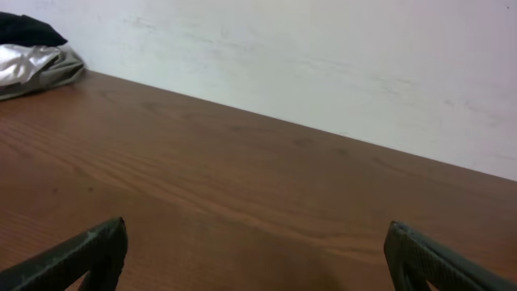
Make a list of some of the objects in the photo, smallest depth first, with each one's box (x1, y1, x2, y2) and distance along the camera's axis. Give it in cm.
- black cloth: [0, 12, 67, 47]; 51.3 cm
- silver fabric bag: [0, 48, 85, 100]; 55.5 cm

